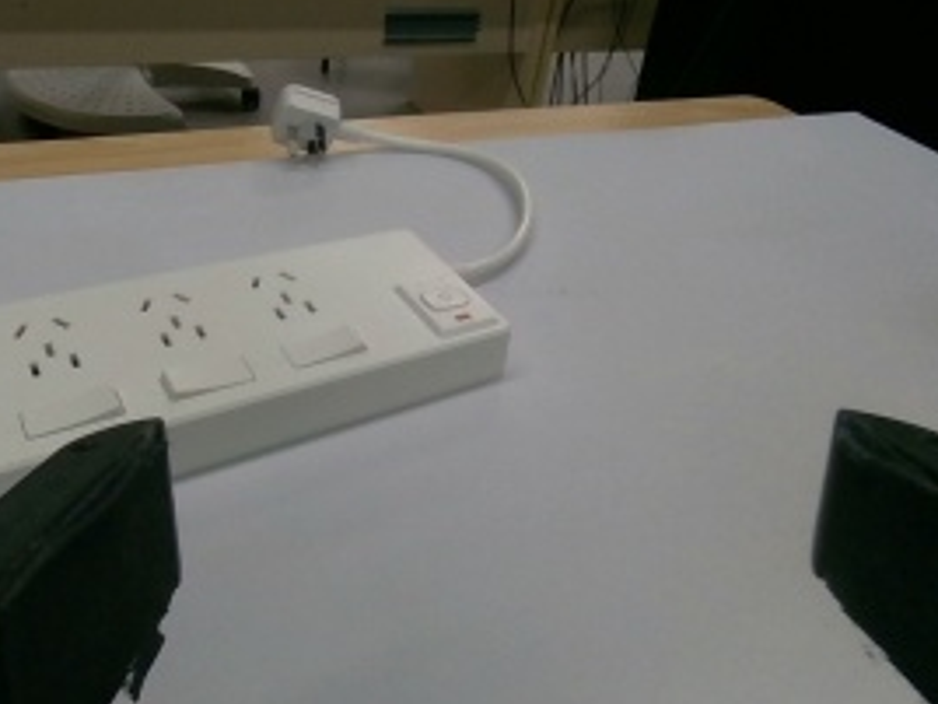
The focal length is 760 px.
After exchanging the two side halves of this picture, would the right half contain the plug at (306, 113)? Yes.
After a pan to centre the plug that goes twice as far as needed, on which side of centre does the plug end up, right or left? Right.
If a flash went off at the camera, which object would its light reach last, the white power strip or the plug? The plug.
Compared with the white power strip, does the plug need the focus ring turned more toward infinity? Yes.
